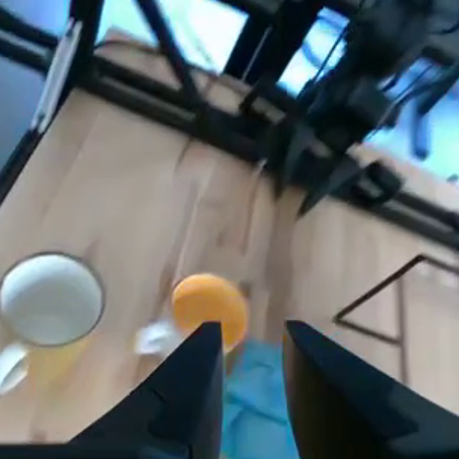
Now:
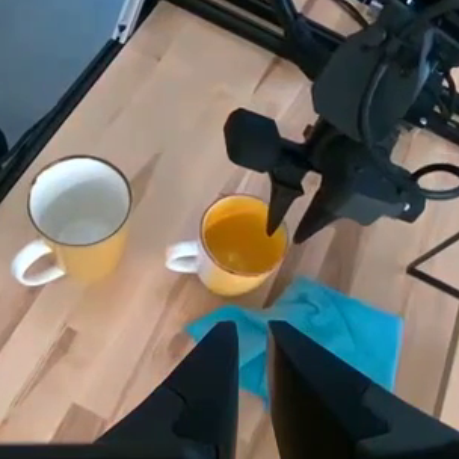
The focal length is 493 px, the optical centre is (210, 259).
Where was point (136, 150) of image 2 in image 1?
[75, 237]
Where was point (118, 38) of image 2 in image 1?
[37, 128]
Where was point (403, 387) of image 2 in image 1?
hidden
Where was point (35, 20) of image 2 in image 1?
out of view
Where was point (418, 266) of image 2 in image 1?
[344, 316]
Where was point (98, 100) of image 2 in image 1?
[28, 190]
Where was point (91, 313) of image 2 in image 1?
[58, 411]
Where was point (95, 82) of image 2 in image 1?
[21, 172]
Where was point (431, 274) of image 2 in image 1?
[353, 321]
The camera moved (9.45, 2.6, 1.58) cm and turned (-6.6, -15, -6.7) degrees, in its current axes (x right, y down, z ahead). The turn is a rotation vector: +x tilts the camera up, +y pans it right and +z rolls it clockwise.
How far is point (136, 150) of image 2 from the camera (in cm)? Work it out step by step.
Match in image 1: (75, 237)
Lens distortion: small
With the camera's turn undone = (75, 237) rotated by (6.6, 15, 6.7) degrees = (213, 173)
Shift in x = 213 − 136 = 77 px
Pixels from centre = 213 − 210 = 3 px
Depth = (focal length × move right − pixels from centre × move ahead) / shift = (493 × 9.45 − 3 × 1.58) / 77 = (4658.85 − 4.74) / 77 = 4654.11 / 77 = 60.4 cm
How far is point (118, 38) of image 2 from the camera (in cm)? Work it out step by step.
Match in image 1: (37, 128)
Lens distortion: small
With the camera's turn undone = (37, 128) rotated by (6.6, 15, 6.7) degrees = (188, 61)
Shift in x = 188 − 118 = 70 px
Pixels from centre = 188 − 210 = -22 px
Depth = (focal length × move right − pixels from centre × move ahead) / shift = (493 × 9.45 − (-22) × 1.58) / 70 = (4658.85 − (-34.76)) / 70 = 4693.61 / 70 = 67.1 cm
